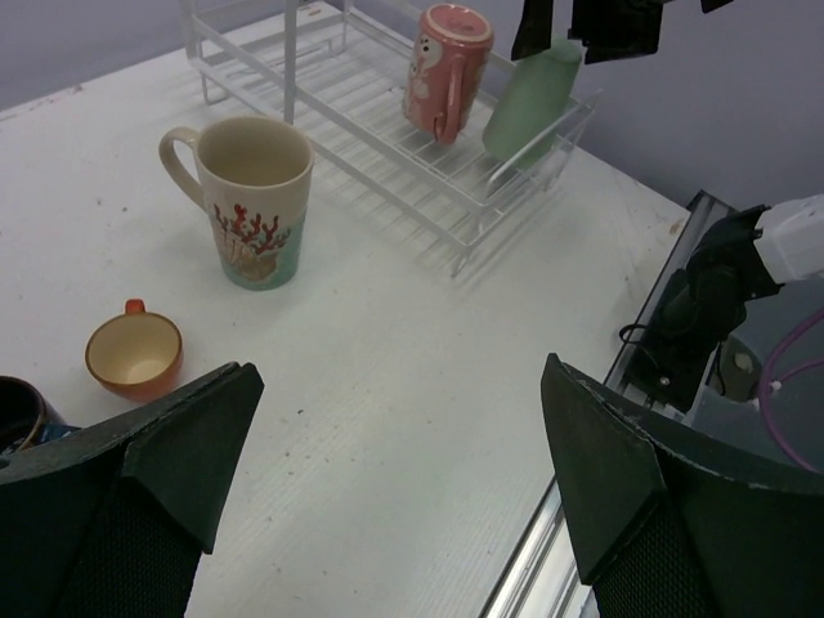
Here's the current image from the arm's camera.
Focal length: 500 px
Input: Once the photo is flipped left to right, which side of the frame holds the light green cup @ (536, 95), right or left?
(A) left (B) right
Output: A
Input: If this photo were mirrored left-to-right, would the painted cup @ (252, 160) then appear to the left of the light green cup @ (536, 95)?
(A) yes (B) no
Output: B
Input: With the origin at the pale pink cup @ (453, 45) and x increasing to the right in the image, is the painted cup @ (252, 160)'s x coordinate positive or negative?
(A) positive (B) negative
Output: B
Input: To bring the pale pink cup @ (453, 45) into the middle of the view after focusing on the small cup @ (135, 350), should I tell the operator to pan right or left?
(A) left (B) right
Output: B
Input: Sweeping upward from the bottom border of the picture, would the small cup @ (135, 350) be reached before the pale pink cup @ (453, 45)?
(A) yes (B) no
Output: A
